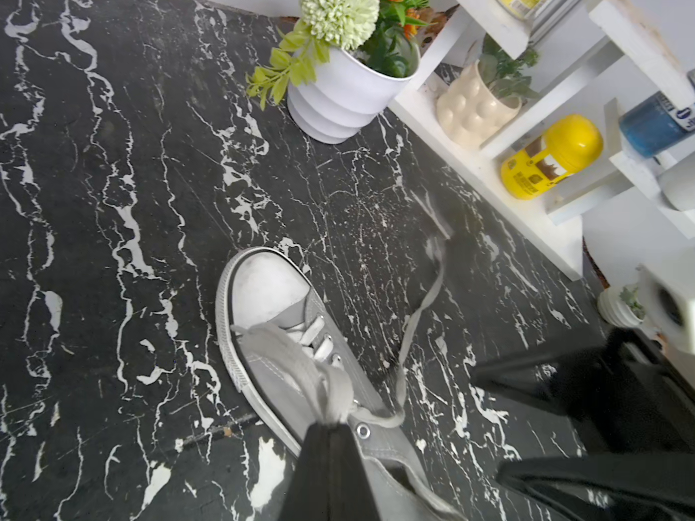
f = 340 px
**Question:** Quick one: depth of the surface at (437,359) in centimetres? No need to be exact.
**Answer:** I'd estimate 37 cm.

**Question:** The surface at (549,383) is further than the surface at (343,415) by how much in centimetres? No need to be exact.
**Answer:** Around 15 cm deeper.

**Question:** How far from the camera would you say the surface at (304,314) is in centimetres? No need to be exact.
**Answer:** I'd say 26 cm.

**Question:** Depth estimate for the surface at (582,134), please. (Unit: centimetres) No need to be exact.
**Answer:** Depth: 46 cm.

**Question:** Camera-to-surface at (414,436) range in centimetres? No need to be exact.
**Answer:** Its depth is about 32 cm.

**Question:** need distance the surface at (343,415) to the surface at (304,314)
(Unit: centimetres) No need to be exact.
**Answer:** I get 16 cm.

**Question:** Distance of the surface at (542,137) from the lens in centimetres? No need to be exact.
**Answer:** Its depth is about 49 cm.

